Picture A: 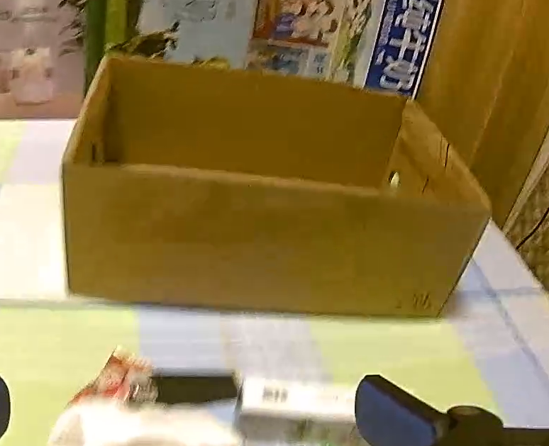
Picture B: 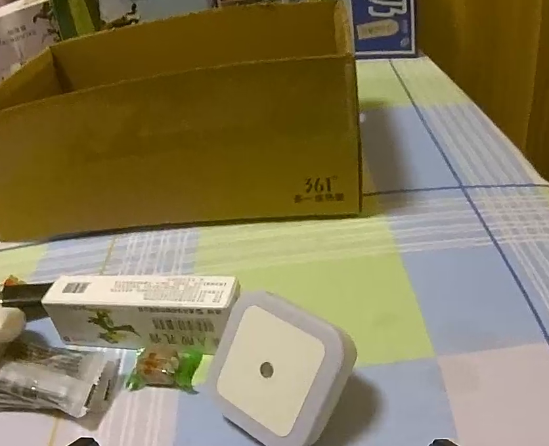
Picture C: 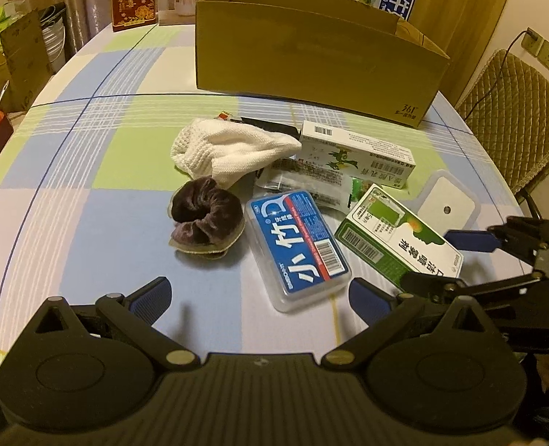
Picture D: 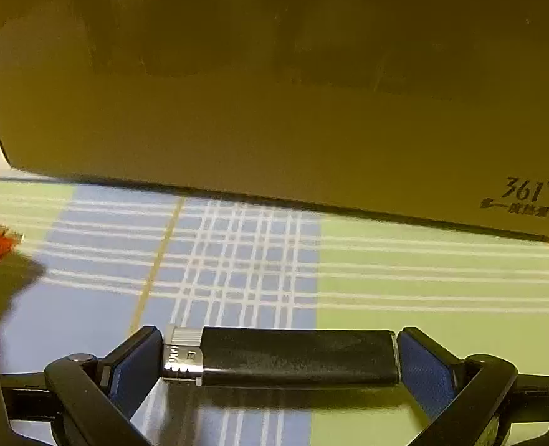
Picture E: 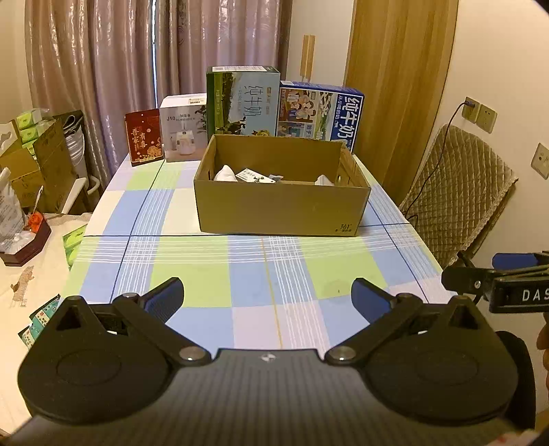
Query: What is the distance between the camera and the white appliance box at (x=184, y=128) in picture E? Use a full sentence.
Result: The picture puts the white appliance box at (x=184, y=128) in picture E at a depth of 67.2 centimeters.
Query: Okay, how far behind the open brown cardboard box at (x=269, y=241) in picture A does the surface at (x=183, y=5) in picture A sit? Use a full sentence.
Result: The surface at (x=183, y=5) in picture A is more remote from the camera than the open brown cardboard box at (x=269, y=241) in picture A by 19.4 centimeters.
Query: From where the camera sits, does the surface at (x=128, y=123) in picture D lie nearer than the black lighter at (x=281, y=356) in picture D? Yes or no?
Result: no
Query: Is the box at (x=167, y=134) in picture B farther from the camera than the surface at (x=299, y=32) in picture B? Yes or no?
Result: no
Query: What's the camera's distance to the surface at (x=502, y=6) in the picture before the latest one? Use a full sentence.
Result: The surface at (x=502, y=6) in the picture before the latest one is at a depth of 14.3 centimeters.
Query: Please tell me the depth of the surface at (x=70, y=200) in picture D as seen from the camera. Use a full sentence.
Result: The picture puts the surface at (x=70, y=200) in picture D at a depth of 24.9 centimeters.
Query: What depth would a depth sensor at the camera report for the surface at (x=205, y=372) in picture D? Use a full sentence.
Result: The surface at (x=205, y=372) in picture D has a depth from the camera of 13.0 centimeters.
